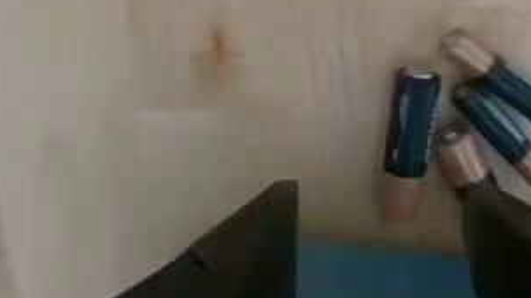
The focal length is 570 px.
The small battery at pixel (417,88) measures 14 mm across.
